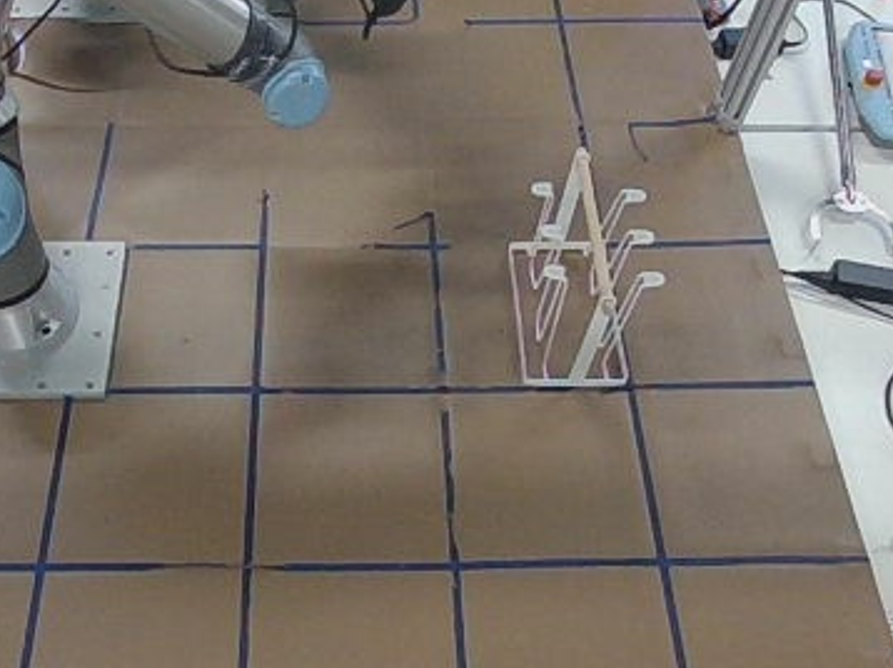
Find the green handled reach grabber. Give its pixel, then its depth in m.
(849, 198), 1.413 m
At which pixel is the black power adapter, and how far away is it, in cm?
(861, 280), 133.5 cm
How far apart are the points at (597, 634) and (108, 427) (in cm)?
63.6
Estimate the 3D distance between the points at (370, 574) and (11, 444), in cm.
47.6
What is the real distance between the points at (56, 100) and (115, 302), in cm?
42.9
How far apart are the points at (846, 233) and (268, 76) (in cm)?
94.8
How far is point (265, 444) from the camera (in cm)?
114.5
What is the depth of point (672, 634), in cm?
101.7
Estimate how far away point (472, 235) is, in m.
1.305
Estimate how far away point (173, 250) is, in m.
1.296
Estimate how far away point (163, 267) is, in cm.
128.4
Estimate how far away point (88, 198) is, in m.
1.345
